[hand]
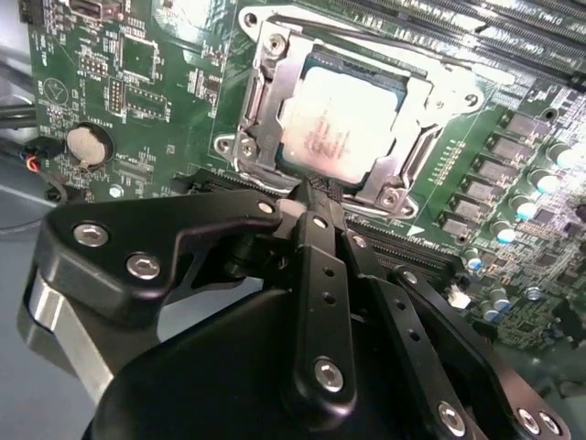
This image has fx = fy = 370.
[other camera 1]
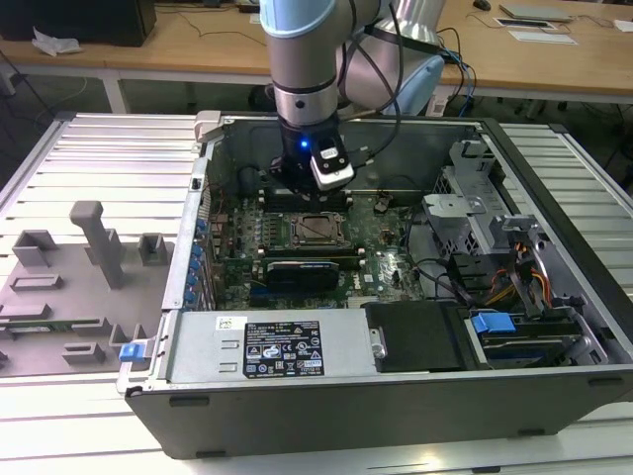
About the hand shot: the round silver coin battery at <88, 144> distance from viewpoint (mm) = 177
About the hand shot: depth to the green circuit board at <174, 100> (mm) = 166
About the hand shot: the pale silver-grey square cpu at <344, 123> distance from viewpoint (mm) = 151
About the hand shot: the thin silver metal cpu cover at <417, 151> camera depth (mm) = 156
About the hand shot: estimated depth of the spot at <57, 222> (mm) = 68
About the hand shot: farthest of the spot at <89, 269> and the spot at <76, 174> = spot at <76, 174>
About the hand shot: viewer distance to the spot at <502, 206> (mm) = 169
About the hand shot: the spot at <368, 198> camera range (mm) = 170
